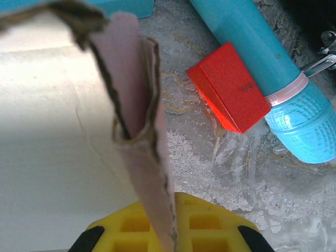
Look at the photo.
Before I go further, how long is the red block at (228, 86)? Use a full sentence. At full length, the red block at (228, 86) measures close to 60 mm.
How wide is the red block at (228, 86), for grasping purposes? Use a full sentence. The real-world width of the red block at (228, 86) is close to 38 mm.
depth of the red block at (228, 86)
Use a full sentence. The scene depth at the red block at (228, 86) is 142 mm.
